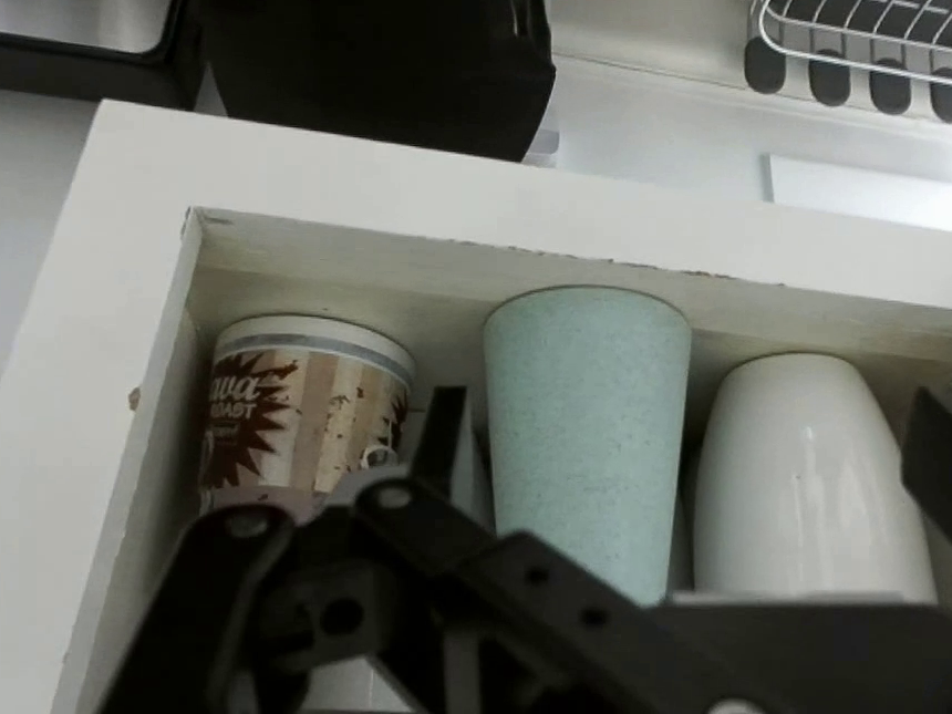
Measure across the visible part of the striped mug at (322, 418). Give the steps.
Physical size ~ 8.2 cm
Opposite edges: (207, 410), (404, 424)
Size in pixels = sqrt((404 - 207)**2 + (424 - 410)**2) = 197 px
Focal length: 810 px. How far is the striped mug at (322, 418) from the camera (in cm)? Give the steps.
Distance = focal length * physical size / size in pixels = 810 * 8.2 / 197 = 33.7 cm
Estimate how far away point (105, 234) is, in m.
0.269
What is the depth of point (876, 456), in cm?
32.5
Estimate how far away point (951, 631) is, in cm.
9.2
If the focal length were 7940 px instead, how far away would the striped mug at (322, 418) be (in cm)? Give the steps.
Distance = focal length * physical size / size in pixels = 7940 * 8.2 / 197 = 330.5 cm
